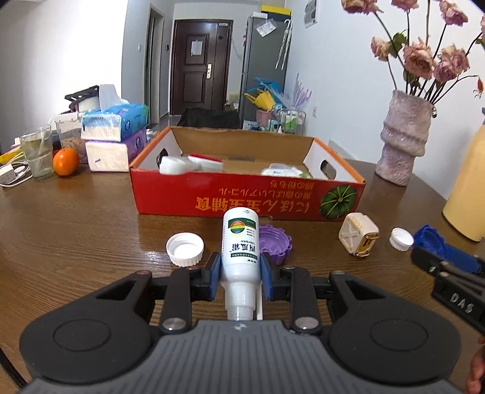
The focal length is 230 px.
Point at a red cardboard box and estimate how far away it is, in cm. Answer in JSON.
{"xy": [246, 152], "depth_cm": 49.0}
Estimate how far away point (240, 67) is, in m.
3.92
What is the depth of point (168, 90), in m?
4.01
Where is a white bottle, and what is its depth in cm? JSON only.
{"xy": [241, 274], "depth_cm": 13.0}
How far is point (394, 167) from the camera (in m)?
0.48
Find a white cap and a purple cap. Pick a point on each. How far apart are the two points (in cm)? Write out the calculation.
White cap: at (184, 246), depth ≈ 24.0 cm
Purple cap: at (273, 240), depth ≈ 25.4 cm
Gap across the image ≈ 9.9 cm
Depth gap = 25.4 − 24.0 = 1.4 cm
Total distance = √(gap across the image² + depth gap²) = √(9.9² + 1.4²) = 10.0 cm
